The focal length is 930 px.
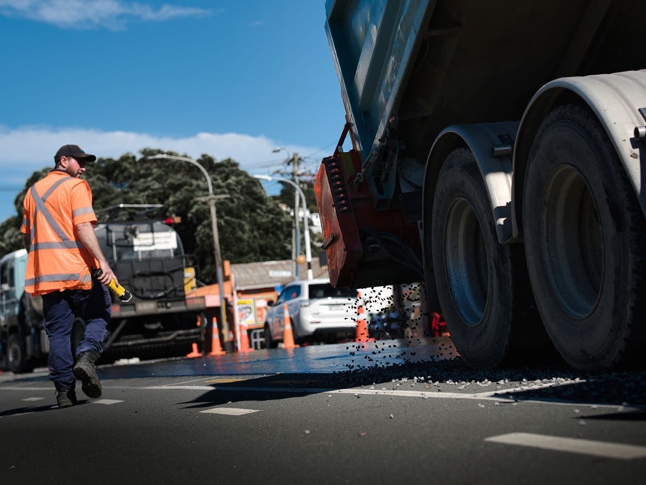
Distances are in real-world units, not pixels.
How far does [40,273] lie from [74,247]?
32cm

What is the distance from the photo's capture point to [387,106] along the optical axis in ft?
20.4

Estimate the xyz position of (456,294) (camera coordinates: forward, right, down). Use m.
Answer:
(5.94, 0.85, 0.33)

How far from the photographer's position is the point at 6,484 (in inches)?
156

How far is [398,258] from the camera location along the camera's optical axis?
6784mm

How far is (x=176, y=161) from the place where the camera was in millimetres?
63426

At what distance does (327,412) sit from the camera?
4723 mm

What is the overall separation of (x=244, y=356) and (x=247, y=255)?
39.4 m

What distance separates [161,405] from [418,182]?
2.36 metres

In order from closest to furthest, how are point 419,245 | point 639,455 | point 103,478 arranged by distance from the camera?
point 639,455
point 103,478
point 419,245

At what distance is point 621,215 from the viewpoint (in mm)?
3873

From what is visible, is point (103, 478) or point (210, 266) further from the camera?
point (210, 266)

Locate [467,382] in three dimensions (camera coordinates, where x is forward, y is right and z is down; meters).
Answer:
(5.17, 0.80, 0.78)

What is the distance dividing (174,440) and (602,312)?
2.09m

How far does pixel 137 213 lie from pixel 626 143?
17458 millimetres

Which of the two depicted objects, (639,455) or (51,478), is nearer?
(639,455)

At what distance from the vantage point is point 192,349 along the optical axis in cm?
1996

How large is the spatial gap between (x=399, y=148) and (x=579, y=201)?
79.5 inches

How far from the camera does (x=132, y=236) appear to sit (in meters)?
19.8

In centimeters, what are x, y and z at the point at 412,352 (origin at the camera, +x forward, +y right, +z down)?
(933, 90, 110)

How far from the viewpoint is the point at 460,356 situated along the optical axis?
6.51m

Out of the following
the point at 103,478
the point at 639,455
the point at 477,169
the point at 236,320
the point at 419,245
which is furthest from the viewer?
the point at 236,320

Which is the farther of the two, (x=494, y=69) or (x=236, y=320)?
(x=236, y=320)
